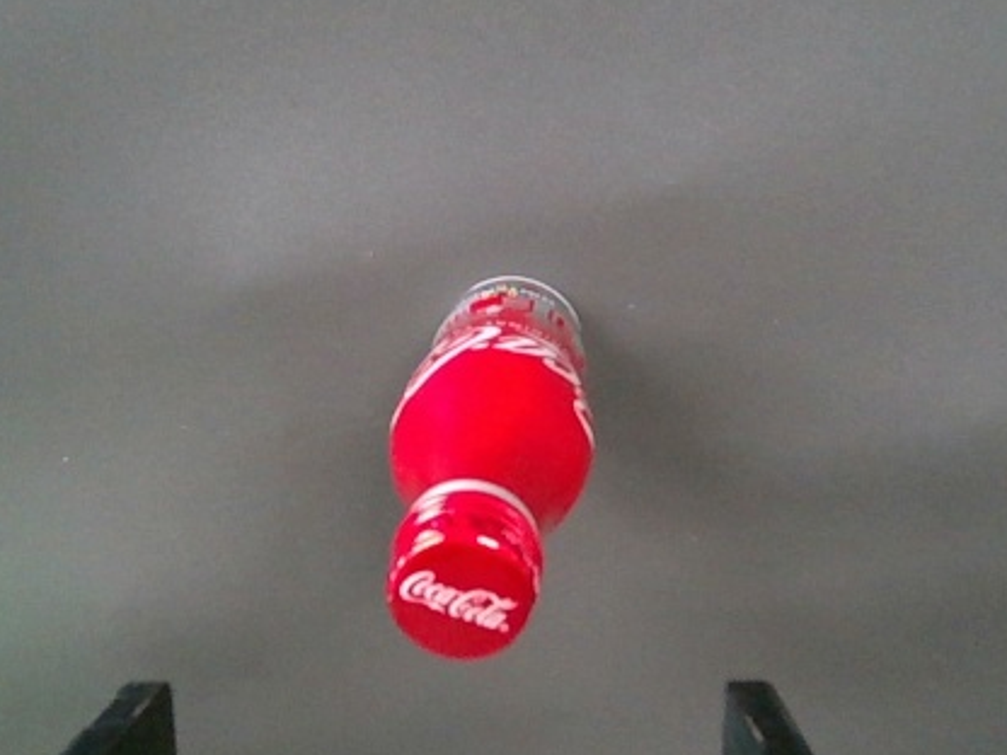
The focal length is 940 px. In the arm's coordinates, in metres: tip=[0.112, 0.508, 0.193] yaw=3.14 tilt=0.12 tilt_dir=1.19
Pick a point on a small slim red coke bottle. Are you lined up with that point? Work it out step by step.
Small slim red coke bottle: at (490, 427)
Where the gripper would land: (449, 641)
Error right in the image ≈ 0.005 m
Error up in the image ≈ 0.027 m
Image right, in the arm's axes = (cos(yaw), sin(yaw)) = (cos(3.14), sin(3.14)) = (-1.000, 0.002)
Image up, in the arm's axes = (-sin(yaw), cos(yaw)) = (-0.002, -1.000)
Move = error right · image right + error up · image up = 0.005 · (-1.000, 0.002) + 0.027 · (-0.002, -1.000) = (-0.005, -0.027) m
New position = tip + move = (0.112, 0.508) + (-0.005, -0.027) = (0.107, 0.481) m
Length of the move = √((-0.005)² + (-0.027)²) = 0.027 m
Lined up (within 0.02 m)? 0.027 ≥ 0.02, so no
